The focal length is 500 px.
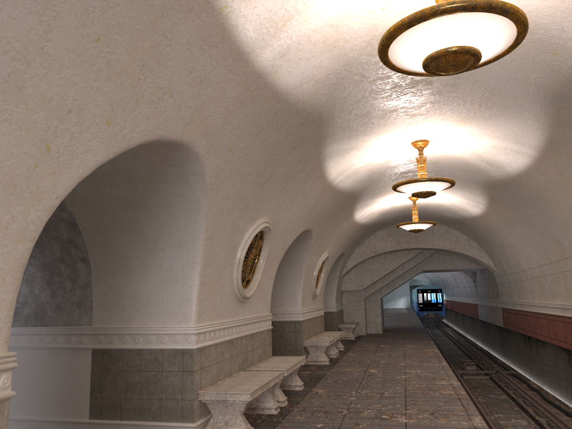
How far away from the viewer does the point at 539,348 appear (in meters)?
13.0

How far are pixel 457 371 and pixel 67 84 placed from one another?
15505 mm

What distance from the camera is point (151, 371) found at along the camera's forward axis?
557 cm

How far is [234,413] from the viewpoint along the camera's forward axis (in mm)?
5439

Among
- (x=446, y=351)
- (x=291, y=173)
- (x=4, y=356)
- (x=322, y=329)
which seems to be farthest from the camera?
(x=446, y=351)

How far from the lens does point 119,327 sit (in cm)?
572

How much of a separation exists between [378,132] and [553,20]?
3.28 m

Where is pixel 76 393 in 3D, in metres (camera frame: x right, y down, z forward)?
(-2.43, 2.07, 5.73)

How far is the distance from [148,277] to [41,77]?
3.37 m

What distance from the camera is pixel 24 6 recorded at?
7.85 feet

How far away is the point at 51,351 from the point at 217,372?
197cm

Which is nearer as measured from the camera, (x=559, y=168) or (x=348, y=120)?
(x=348, y=120)

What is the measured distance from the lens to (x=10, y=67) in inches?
98.5

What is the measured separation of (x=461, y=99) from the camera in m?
6.41

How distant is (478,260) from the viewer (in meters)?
17.0

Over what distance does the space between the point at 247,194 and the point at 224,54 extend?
2.49 metres

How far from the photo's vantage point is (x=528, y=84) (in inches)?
220

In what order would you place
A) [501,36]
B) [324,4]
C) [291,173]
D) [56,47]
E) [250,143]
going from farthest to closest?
[291,173] > [250,143] > [324,4] > [501,36] > [56,47]

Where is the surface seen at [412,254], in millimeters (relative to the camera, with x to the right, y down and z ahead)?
(4634, 1463, 18142)

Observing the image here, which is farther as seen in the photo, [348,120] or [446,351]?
[446,351]

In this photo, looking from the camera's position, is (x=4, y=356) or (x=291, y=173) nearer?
(x=4, y=356)

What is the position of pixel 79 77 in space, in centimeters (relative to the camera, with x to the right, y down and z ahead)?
(-121, -81, 292)

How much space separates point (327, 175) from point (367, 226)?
7429mm
